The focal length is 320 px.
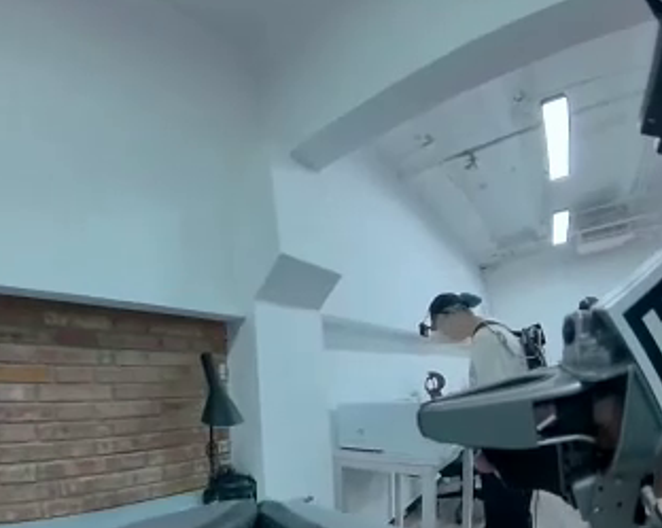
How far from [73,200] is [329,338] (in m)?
1.438

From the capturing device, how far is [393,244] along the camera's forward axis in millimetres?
2651

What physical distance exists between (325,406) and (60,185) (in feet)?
4.272

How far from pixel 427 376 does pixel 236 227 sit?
7.793 feet

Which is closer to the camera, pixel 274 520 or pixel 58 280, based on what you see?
pixel 274 520

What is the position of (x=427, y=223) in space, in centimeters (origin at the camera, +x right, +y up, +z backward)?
(107.1, 46.1, -369.9)

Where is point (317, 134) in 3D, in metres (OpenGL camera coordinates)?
(-0.045, 0.544, -1.366)

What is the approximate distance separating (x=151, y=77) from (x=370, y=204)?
5.618 ft

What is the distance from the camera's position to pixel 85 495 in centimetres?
59.7

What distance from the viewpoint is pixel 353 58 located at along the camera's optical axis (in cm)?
133.3

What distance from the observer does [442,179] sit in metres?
3.478

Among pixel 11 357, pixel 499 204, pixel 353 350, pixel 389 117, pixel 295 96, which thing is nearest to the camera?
pixel 11 357

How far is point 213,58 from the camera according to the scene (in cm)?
153.7

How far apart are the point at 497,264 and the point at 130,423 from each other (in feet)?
20.116

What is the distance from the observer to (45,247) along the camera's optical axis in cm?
66.9

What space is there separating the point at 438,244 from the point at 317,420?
9.854ft

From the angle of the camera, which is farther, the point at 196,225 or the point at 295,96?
the point at 295,96

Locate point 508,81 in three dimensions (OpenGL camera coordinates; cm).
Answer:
(140.9, 145.9, -241.7)

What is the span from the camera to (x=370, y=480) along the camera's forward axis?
6.092 ft

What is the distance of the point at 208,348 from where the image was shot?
45.25 inches

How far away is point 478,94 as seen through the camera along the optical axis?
8.288ft

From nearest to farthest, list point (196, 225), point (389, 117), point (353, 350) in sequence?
point (196, 225)
point (389, 117)
point (353, 350)

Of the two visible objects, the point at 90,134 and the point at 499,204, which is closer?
the point at 90,134
